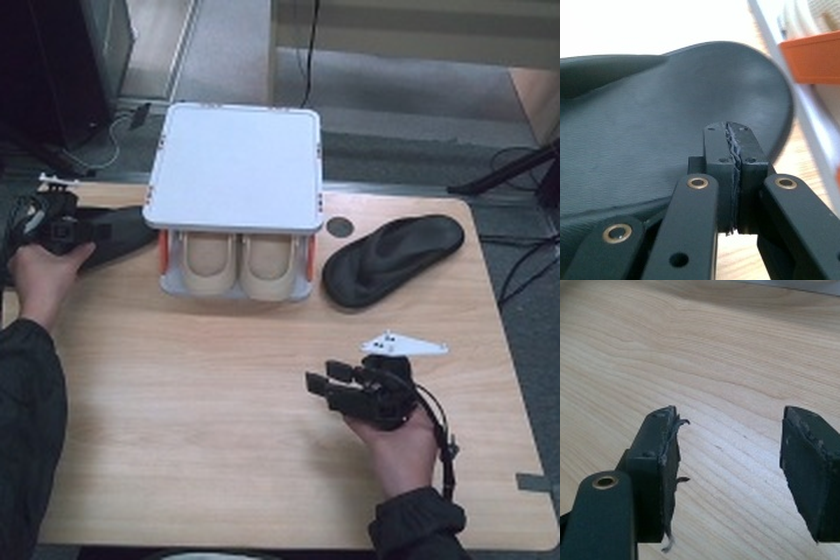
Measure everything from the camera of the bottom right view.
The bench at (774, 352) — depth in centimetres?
21.3 centimeters
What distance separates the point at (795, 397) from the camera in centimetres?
18.7 centimeters
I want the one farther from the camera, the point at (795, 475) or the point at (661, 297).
the point at (661, 297)
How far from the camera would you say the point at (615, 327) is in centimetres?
30.3 centimeters
